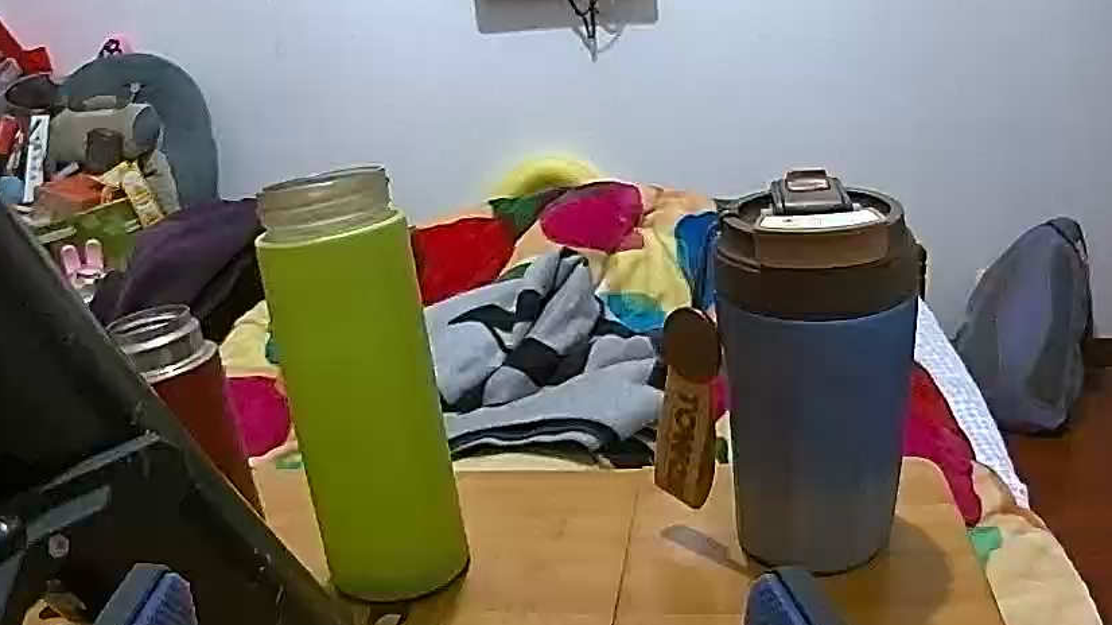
From the look of it, the green bottle near x=334, y=252 is thirty centimetres from the camera.
Width-wise, the green bottle near x=334, y=252 comes in at six centimetres.
